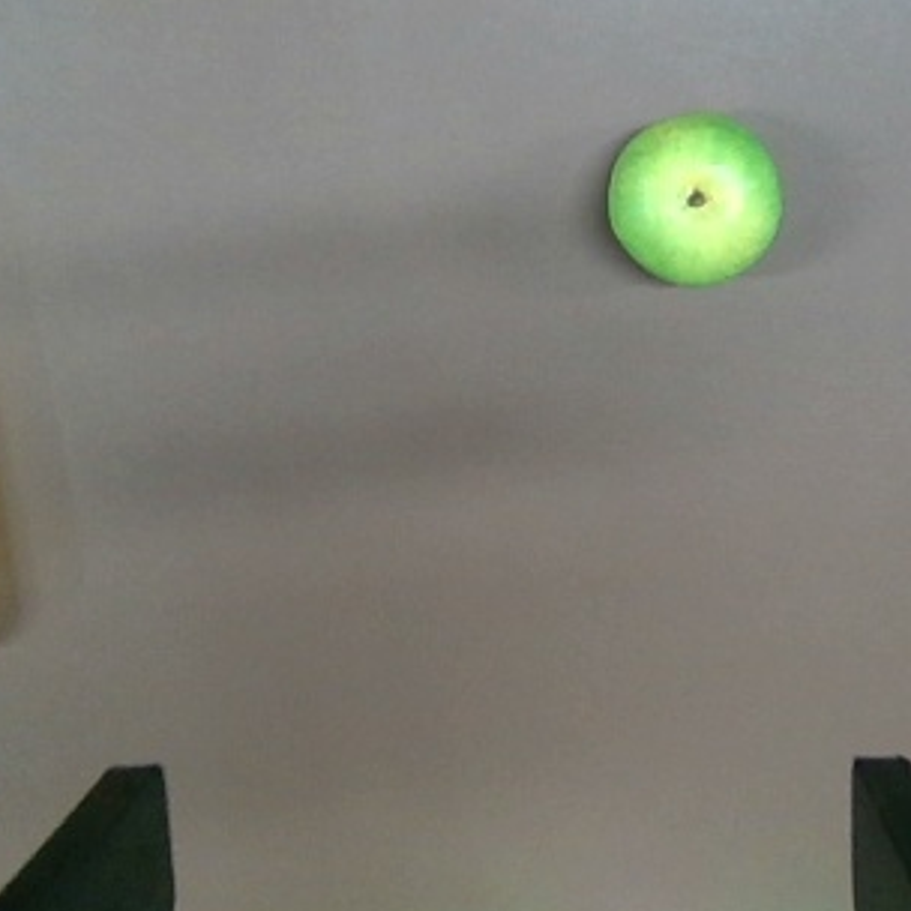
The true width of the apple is 3 in.
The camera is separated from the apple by 20 in.
